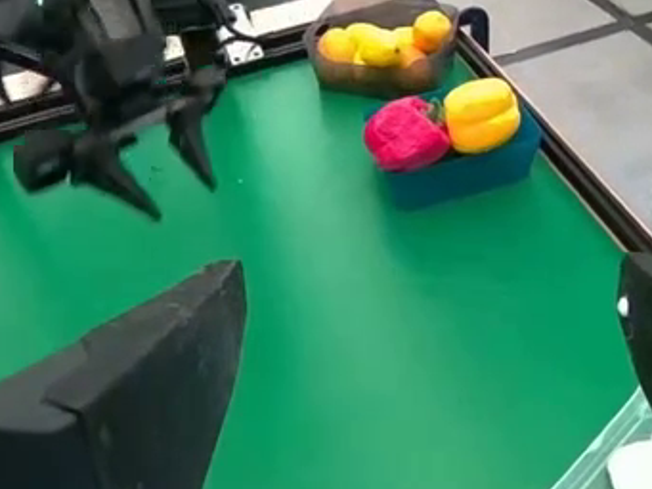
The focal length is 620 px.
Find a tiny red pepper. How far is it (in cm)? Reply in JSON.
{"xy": [406, 134], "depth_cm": 65.2}
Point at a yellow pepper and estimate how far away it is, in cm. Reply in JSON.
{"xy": [482, 104], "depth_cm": 65.4}
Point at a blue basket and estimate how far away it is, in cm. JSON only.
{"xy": [465, 174], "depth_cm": 70.0}
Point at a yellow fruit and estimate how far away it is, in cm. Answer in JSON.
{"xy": [431, 29], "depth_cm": 81.6}
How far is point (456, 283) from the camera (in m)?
0.635
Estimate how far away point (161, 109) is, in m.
0.521
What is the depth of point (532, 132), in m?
0.701
